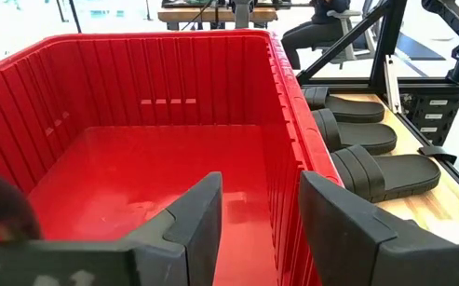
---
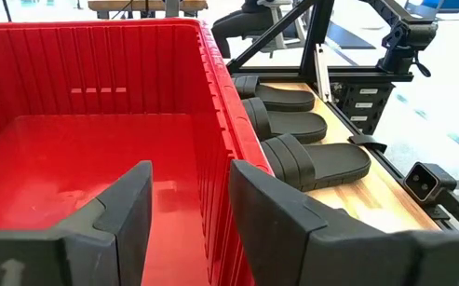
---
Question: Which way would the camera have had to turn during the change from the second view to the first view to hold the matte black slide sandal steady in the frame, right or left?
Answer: right

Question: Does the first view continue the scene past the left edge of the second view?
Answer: yes

